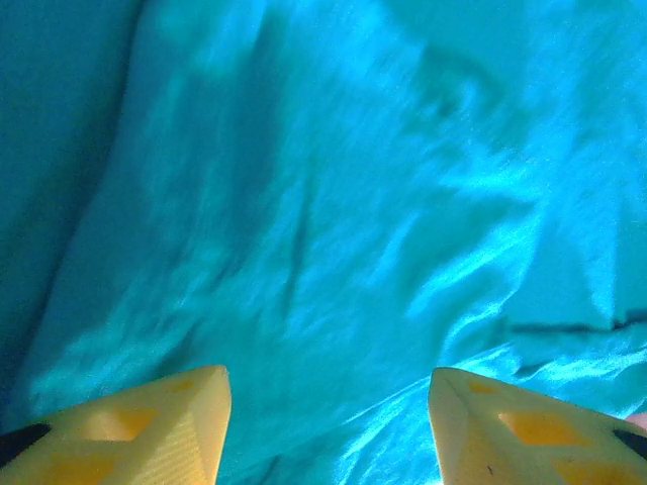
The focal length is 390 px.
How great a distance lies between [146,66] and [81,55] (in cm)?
1.2

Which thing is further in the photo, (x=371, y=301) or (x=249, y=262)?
(x=371, y=301)

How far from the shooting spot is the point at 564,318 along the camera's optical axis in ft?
0.716

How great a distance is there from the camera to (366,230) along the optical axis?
5.13 inches

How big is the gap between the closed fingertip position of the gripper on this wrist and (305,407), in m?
0.045

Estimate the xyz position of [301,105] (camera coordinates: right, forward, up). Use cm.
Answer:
(-0.6, 10.8, 3.7)

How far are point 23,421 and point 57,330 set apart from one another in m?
0.022

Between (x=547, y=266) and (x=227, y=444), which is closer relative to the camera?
(x=227, y=444)

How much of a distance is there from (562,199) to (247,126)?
163mm

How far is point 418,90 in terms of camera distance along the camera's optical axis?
0.424 feet

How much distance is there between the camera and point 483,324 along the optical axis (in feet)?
0.587

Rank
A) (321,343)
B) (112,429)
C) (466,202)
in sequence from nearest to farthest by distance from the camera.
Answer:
(112,429) → (321,343) → (466,202)

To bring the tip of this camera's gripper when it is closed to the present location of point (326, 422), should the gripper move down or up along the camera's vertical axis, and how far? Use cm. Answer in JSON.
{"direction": "down", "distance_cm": 3.0}

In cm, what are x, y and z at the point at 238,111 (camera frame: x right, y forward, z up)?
(-2.2, 10.0, 3.3)

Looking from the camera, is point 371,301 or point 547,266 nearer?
point 371,301

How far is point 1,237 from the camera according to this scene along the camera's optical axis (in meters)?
0.078

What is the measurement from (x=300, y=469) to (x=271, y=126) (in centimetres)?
11.7

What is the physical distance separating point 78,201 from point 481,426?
0.092 meters

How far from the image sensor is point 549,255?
0.650ft

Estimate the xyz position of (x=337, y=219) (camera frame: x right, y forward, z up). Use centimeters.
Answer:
(0.4, 12.3, 0.7)

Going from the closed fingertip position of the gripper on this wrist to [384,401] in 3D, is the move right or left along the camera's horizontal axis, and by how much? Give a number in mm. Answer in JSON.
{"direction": "right", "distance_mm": 22}

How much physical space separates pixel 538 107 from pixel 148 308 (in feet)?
0.557

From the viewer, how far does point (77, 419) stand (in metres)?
0.066

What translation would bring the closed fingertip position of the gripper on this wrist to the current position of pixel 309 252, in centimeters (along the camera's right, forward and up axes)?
(-0.5, 2.6, 3.1)

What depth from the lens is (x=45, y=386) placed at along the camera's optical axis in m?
0.088

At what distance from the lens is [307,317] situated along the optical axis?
124 millimetres

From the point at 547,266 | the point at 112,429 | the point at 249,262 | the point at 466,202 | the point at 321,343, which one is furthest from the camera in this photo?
the point at 547,266
